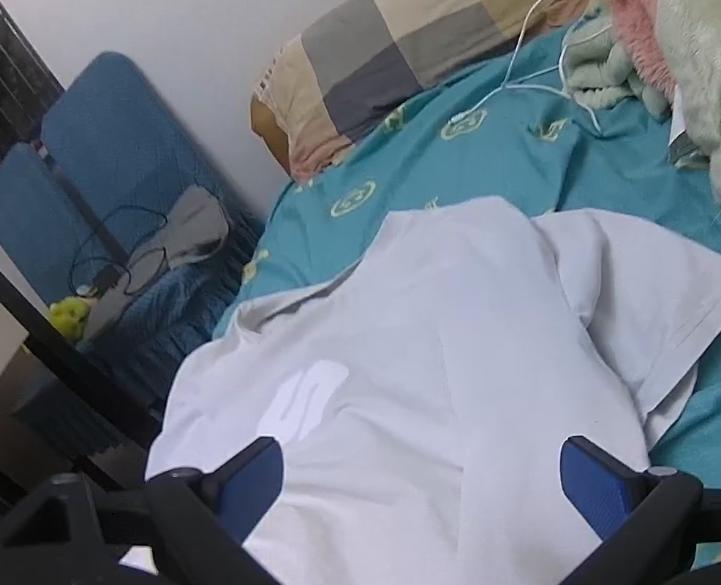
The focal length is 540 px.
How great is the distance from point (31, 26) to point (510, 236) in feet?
4.821

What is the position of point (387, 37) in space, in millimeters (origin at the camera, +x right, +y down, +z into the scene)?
(40, -459, 904)

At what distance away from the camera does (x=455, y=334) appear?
0.341 meters

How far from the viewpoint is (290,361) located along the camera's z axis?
0.463m

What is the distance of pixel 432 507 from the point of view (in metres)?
0.283

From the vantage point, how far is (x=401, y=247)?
1.546ft

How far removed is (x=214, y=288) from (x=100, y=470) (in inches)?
31.37

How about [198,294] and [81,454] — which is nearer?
[198,294]

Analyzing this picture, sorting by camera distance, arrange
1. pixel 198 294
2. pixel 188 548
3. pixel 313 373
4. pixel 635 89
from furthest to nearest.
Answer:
pixel 198 294 → pixel 635 89 → pixel 313 373 → pixel 188 548

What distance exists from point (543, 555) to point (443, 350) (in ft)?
0.535

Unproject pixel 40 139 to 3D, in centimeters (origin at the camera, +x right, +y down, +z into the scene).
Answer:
(-94.5, -45.2, 135.2)

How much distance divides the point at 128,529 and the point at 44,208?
1.528 meters

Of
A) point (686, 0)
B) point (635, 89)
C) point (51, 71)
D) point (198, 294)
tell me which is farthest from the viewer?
point (51, 71)

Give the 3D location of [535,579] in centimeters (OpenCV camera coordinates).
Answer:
(6.9, 11.6, 19.0)

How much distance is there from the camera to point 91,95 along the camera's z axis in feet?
4.062

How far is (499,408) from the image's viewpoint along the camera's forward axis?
28.3 cm

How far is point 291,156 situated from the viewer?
1.041 m

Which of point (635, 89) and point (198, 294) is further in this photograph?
point (198, 294)

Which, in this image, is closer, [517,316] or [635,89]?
[517,316]

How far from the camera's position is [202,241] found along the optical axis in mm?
1116

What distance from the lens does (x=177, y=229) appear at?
1235 millimetres

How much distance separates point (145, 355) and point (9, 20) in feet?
3.481

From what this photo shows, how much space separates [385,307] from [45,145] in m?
1.331
